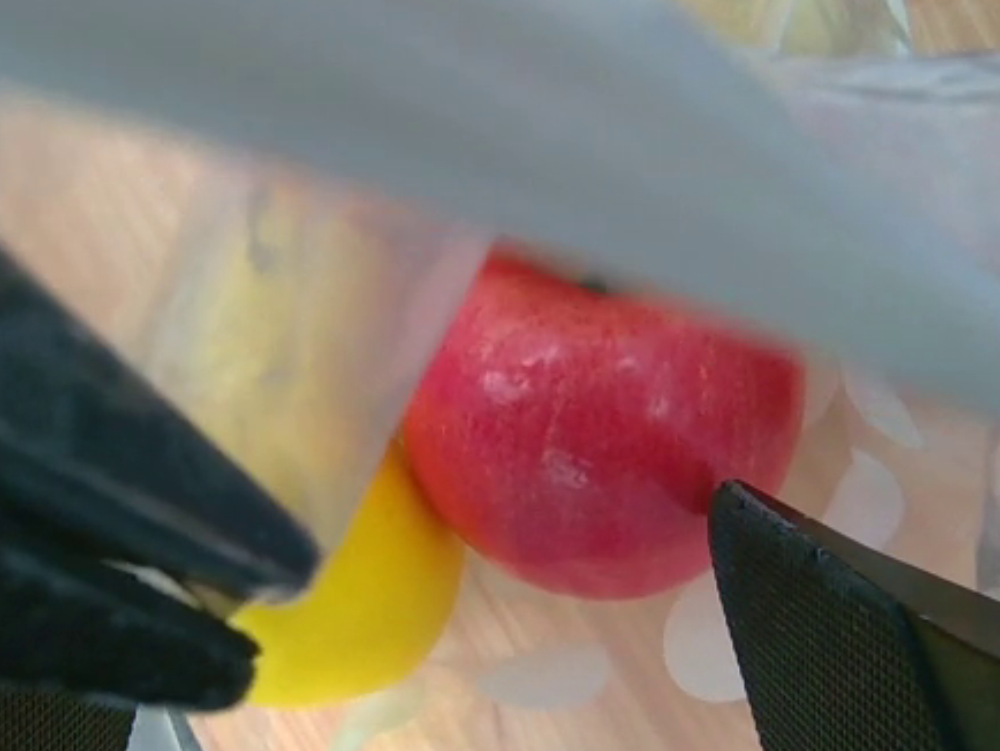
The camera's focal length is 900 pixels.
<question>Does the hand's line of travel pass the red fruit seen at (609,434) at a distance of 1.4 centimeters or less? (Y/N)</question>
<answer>N.</answer>
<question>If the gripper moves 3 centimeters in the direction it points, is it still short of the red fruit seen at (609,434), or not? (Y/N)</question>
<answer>N.</answer>
